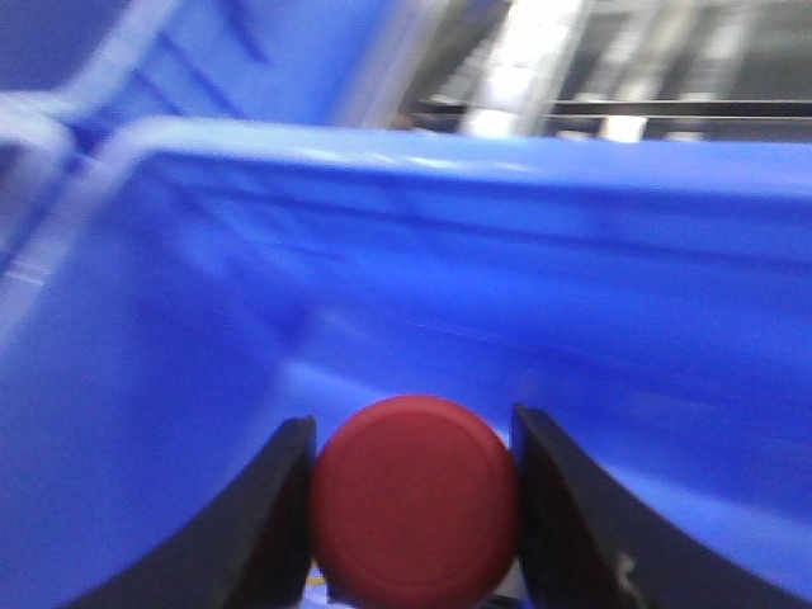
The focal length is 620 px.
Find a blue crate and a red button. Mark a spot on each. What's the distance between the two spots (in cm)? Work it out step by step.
Blue crate: at (241, 278), depth ≈ 35.7 cm
Red button: at (415, 495), depth ≈ 9.9 cm
Offset in the image plane ≈ 10.6 cm
Depth offset = 35.7 - 9.9 = 25.8 cm
Total distance = √(offset in the image plane² + depth offset²) = √(10.6² + 25.8²) = 27.9 cm
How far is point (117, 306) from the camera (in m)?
0.297
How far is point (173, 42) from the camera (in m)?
0.339
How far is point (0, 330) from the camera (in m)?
0.253
